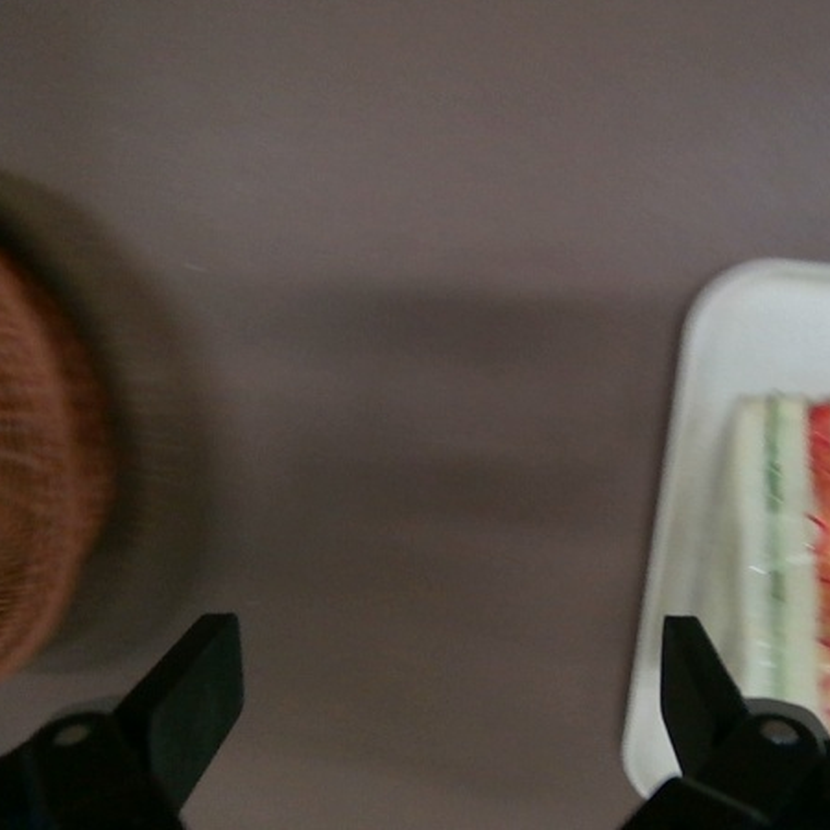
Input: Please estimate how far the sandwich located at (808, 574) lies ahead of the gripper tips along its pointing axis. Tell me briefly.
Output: 9.0 centimeters more.
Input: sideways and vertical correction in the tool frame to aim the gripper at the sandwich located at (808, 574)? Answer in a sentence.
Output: The in-plane displacement from the gripper axis to the sandwich located at (808, 574) amounts to 12.1 centimeters right and 2.7 centimeters down.
